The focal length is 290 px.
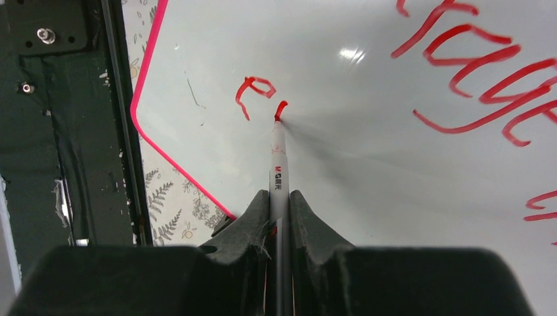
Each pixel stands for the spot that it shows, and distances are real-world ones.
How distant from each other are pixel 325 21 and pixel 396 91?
1.94 inches

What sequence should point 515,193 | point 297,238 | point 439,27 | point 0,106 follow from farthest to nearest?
point 0,106 > point 515,193 > point 439,27 > point 297,238

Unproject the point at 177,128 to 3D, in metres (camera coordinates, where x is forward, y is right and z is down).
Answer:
(0.229, -0.083, -0.027)

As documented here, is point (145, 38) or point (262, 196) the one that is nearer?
point (262, 196)

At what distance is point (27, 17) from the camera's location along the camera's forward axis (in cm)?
26.8

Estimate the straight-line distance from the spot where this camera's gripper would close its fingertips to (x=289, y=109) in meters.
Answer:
0.056

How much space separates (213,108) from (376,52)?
0.374ft

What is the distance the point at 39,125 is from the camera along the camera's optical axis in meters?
0.279

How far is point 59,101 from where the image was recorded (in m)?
0.280

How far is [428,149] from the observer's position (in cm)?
15.0

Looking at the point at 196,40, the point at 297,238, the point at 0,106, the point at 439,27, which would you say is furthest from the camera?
the point at 0,106

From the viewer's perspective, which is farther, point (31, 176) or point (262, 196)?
point (31, 176)

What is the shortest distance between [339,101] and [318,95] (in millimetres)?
12

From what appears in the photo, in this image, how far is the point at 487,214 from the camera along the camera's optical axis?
15.6cm

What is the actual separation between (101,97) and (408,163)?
0.288 meters

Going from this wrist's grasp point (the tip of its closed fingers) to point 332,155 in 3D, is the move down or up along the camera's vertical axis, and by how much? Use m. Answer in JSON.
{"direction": "up", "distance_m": 0.022}

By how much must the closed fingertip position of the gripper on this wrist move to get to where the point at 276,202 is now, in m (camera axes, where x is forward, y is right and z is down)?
(-0.015, -0.001, 0.001)

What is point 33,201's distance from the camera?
285 millimetres

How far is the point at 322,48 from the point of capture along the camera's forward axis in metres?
0.145

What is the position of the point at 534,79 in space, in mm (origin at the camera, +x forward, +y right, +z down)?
(116, 104, -33)

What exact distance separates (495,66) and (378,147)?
2.53 inches

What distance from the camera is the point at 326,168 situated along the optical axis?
187 mm

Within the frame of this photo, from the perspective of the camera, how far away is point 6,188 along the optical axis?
28.3cm

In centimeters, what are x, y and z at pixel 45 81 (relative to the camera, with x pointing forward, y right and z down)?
(27.8, -23.3, -7.8)

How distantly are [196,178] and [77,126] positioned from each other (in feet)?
0.463

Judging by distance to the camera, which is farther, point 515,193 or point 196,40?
point 196,40

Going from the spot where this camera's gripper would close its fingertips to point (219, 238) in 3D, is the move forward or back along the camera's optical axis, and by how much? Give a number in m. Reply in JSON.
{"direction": "back", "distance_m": 0.065}
